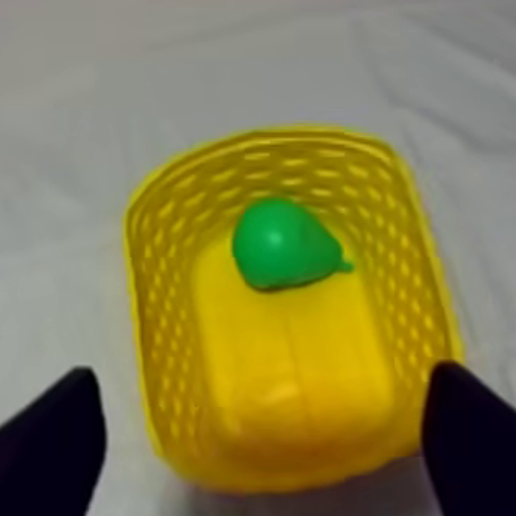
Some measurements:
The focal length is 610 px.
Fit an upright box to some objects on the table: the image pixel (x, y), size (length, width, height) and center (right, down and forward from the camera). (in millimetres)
- yellow plastic basket: [245, 390], [210, 180, 98], [20, 37, 384] mm

